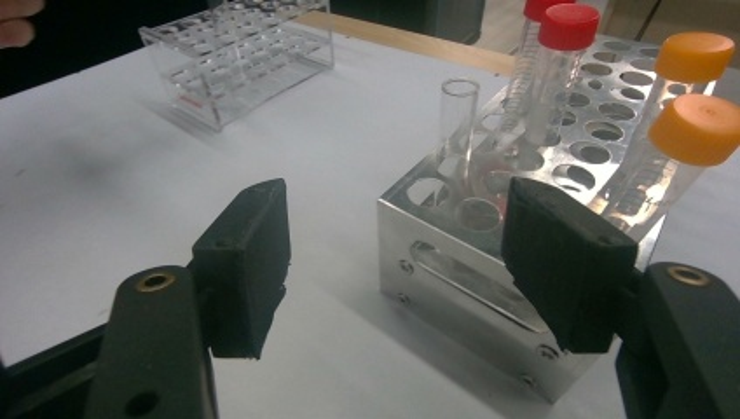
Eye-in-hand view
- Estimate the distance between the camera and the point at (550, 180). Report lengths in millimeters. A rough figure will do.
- 171 mm.
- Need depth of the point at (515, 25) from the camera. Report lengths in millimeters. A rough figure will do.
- 2326 mm.
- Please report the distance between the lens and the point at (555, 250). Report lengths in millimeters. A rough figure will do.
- 81 mm.
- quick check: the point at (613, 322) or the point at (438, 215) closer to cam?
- The point at (613, 322).
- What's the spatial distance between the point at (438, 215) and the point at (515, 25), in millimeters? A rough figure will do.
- 2596 mm.
